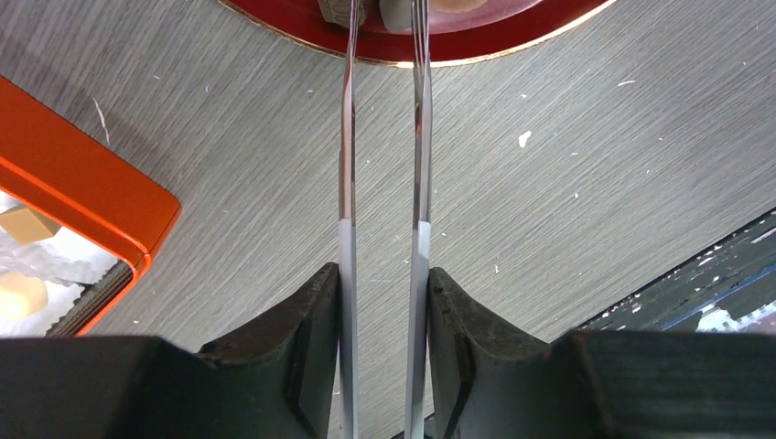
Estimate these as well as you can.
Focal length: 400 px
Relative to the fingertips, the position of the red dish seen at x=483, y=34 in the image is higher.
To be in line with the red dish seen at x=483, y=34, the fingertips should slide 0.050 metres right.
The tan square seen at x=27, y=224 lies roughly 0.214 metres from the fingertips.
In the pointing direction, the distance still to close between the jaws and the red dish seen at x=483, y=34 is 0.113 metres.
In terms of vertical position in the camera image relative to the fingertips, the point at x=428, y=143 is further up.
